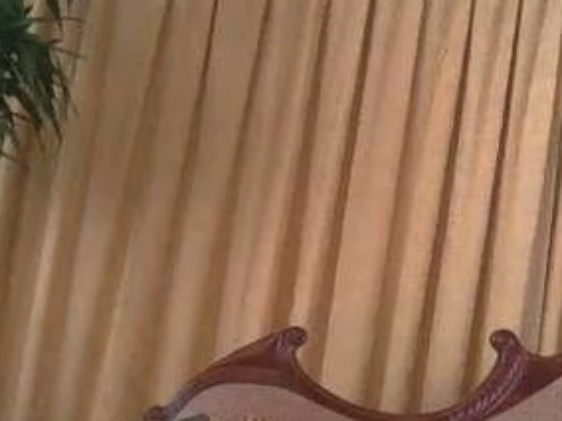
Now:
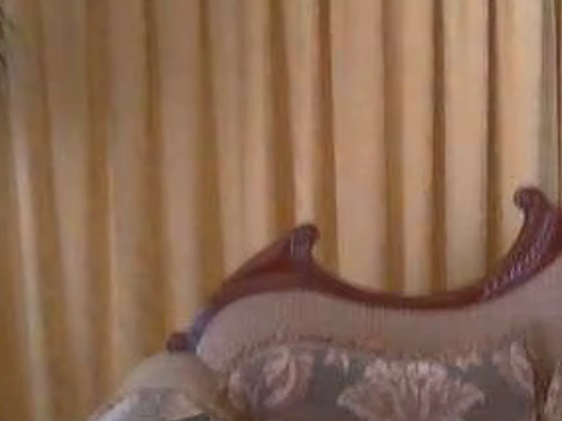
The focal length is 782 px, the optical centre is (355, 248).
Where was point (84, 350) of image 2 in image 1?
[63, 418]
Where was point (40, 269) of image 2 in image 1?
[43, 333]
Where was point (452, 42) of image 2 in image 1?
[458, 196]
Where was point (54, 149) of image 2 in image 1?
[83, 226]
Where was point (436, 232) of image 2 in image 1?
[417, 366]
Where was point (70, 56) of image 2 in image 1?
[117, 148]
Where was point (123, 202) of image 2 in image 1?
[134, 286]
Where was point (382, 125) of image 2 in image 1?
[384, 259]
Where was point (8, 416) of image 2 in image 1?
out of view
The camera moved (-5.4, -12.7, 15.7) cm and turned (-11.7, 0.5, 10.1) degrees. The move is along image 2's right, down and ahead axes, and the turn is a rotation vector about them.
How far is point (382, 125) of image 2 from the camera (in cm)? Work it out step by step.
In image 1: (384, 259)
Lens distortion: small
Corrected for the turn = (384, 259) rotated by (11.7, -0.5, -10.1) degrees = (365, 94)
Parallax in y = 94 - 125 = -31 px
Pixels from centre = 94 - 248 = -154 px
Depth = (focal length * move down - pixels from centre * move ahead) / parallax = (782 * (-12.7) - (-154) * 15.7) / (-31) = (-9931.4 - (-2417.8)) / (-31) = -7513.6 / (-31) = 242.4 cm
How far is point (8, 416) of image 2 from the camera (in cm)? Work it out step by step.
In image 1: out of view, so can't triangulate
Depth: about 244.7 cm
